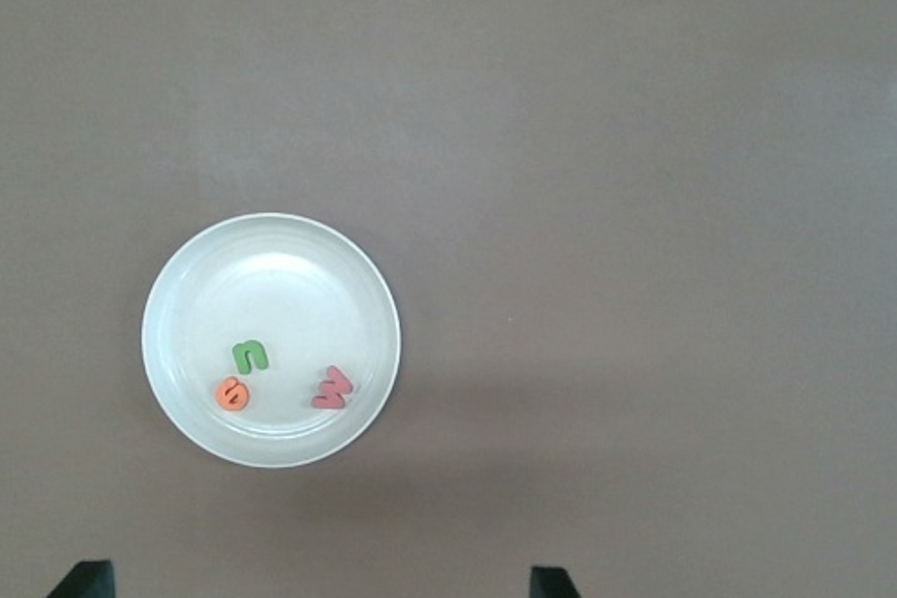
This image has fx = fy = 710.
Input: Give the depth of the plate at pixel (271,338) relative to the camera.
[A] 13.8 inches
[B] 8.5 inches
[C] 22.2 inches
[D] 5.3 inches
Output: C
Input: Tell me the width of the plate at pixel (271,338) in the real world.
[A] 7.9 inches
[B] 38.1 inches
[C] 17.3 inches
[D] 83.9 inches
Output: A
